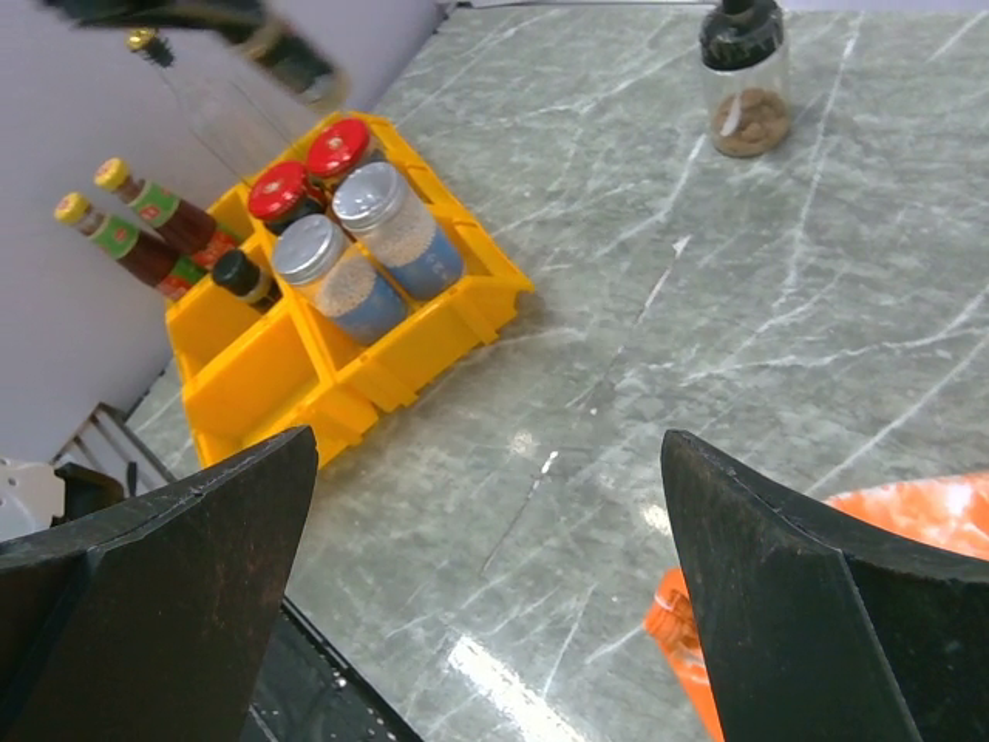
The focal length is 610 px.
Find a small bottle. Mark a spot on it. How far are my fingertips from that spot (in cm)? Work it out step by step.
Where the fingertips would meet: at (484, 443), depth ≈ 14.9 cm
Small bottle: at (139, 251), depth ≈ 63.3 cm
Ahead = object depth - fingertip depth = 63.3 - 14.9 = 48.4 cm
Right of the fingertips ≈ -38.0 cm
Down from the fingertips ≈ -14.1 cm
Straight-line distance = sqrt(ahead^2 + right^2 + down^2) = sqrt(48.4^2 + (-38.0)^2 + (-14.1)^2) = 63.1 cm
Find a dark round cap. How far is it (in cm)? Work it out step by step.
Location: (235, 271)
Edge pixels: (220, 258), (252, 290)
Apparent size = sqrt((252 - 220)^2 + (290 - 258)^2) = 45 px
Real size ≈ 4.1 cm
Distance from the camera = focal length * real size / apparent size = 610 * 4.1 / 45 = 55.6 cm
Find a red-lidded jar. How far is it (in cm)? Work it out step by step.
Location: (283, 197)
Edge pixels: (250, 213), (313, 182)
Apparent size = sqrt((313 - 250)^2 + (213 - 182)^2) = 70 px
Real size ≈ 6.3 cm
Distance from the camera = focal length * real size / apparent size = 610 * 6.3 / 70 = 54.9 cm
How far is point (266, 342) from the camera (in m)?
0.549
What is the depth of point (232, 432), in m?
0.597
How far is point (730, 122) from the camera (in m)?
0.504
